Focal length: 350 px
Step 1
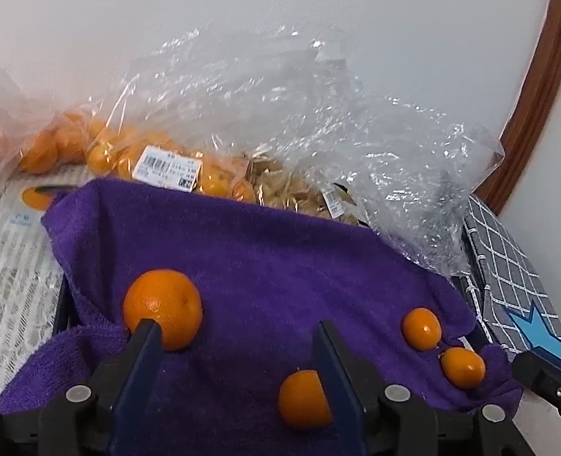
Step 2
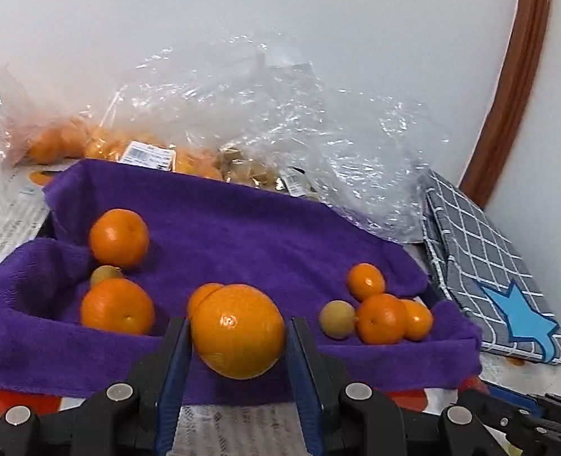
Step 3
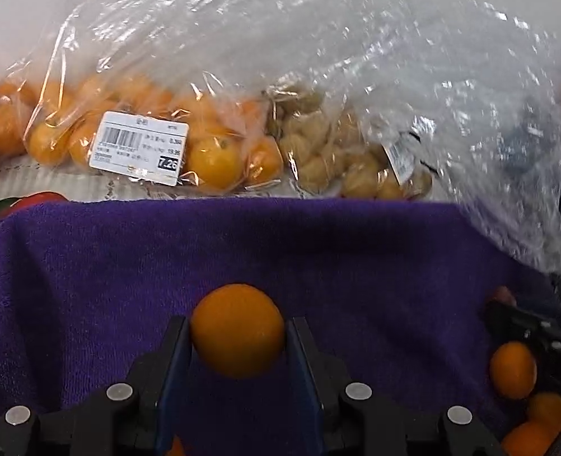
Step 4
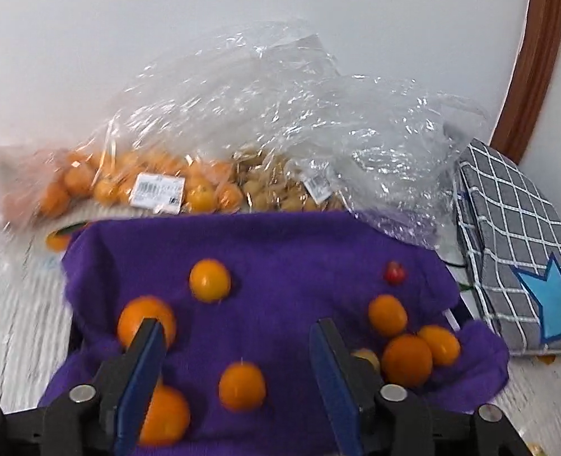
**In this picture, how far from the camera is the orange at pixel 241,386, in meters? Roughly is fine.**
0.20

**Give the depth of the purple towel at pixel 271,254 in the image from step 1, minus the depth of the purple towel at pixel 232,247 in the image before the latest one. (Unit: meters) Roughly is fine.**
0.13

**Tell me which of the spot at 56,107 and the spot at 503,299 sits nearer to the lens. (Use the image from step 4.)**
spot at 503,299

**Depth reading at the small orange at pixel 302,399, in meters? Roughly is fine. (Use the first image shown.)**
0.15

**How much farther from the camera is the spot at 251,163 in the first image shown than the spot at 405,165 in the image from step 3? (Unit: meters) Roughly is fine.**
0.14

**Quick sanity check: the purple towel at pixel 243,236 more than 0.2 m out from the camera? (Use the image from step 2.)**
yes

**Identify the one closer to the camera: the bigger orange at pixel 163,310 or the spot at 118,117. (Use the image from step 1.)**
bigger orange at pixel 163,310

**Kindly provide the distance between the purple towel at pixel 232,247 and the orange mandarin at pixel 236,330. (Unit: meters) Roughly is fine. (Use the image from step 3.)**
0.06

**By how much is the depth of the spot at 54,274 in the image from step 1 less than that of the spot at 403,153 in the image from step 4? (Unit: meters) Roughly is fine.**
0.19

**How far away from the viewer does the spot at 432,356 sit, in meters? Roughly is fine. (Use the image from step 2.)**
0.22

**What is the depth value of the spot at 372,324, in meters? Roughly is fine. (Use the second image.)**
0.24

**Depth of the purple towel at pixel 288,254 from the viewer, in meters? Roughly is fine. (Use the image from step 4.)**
0.34

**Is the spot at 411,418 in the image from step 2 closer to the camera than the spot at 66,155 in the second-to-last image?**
yes

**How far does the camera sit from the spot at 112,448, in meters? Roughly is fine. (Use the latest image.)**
0.06

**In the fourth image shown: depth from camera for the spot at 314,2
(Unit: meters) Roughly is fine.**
0.38

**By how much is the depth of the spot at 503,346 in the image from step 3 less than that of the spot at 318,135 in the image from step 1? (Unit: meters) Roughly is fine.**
0.20

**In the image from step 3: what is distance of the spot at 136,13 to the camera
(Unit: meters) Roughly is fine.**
0.18

